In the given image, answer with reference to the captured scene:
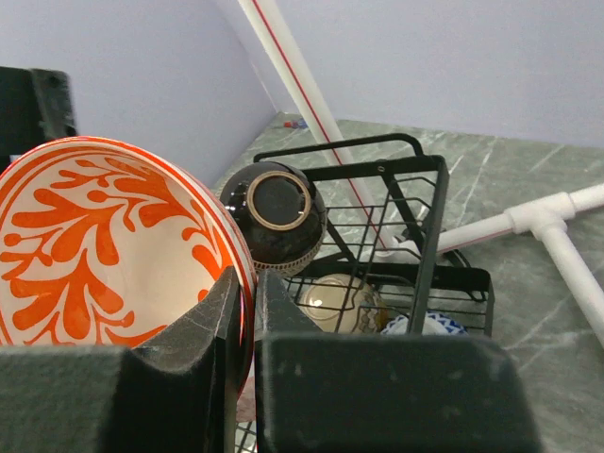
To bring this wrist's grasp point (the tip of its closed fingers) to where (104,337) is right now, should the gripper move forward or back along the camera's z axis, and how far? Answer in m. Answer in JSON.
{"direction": "forward", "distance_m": 0.026}

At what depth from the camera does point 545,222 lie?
19.65 inches

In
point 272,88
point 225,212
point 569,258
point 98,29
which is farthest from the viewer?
point 272,88

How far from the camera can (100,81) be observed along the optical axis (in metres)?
0.75

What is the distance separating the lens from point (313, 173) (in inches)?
15.93

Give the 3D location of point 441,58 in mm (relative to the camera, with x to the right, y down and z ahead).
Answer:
(206, -250, 626)

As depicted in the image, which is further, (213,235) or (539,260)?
(539,260)

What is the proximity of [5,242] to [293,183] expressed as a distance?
0.23 m

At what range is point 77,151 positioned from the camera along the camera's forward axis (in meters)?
0.14

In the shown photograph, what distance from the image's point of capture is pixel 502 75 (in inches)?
23.02

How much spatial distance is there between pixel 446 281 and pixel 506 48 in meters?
0.32

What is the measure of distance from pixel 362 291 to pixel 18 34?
696mm

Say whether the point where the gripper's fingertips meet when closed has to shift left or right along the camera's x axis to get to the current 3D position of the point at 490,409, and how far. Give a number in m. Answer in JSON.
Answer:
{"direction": "right", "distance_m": 0.032}

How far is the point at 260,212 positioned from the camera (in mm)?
333

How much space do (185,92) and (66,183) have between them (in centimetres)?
79.1

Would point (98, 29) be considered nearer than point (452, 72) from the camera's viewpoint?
No

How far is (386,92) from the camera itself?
29.65 inches

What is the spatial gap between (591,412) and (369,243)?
28.2 centimetres

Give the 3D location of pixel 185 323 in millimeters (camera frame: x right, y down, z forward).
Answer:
(-26, 21, 89)

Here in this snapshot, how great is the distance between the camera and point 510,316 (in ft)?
1.59

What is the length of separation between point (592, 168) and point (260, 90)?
710mm

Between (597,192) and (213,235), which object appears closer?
(213,235)

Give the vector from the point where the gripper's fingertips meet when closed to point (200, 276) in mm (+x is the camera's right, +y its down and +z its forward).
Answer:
(-27, 4, 27)

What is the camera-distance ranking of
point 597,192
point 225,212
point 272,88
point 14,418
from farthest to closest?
point 272,88 → point 597,192 → point 225,212 → point 14,418

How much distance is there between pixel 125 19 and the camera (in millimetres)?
756

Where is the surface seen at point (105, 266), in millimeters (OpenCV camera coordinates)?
(-88, 18, 177)

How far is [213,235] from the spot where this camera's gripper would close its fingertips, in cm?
2.8
